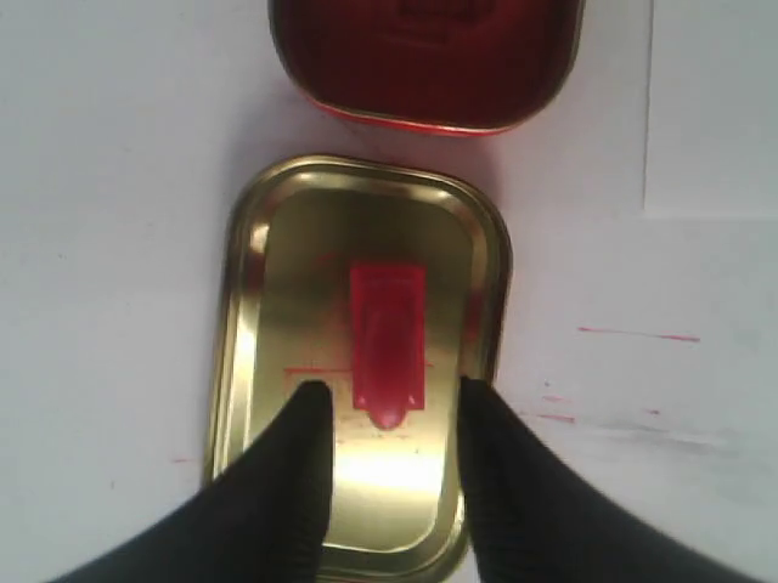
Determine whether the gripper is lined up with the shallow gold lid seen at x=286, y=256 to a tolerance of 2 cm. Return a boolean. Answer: False
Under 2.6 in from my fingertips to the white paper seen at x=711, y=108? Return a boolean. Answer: False
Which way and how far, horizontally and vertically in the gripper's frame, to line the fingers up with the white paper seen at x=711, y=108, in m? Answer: Right 0.098 m and up 0.052 m
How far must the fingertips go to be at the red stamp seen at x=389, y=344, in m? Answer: ~0.033 m
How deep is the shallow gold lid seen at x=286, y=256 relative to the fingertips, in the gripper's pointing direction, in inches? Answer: ~2.9 in
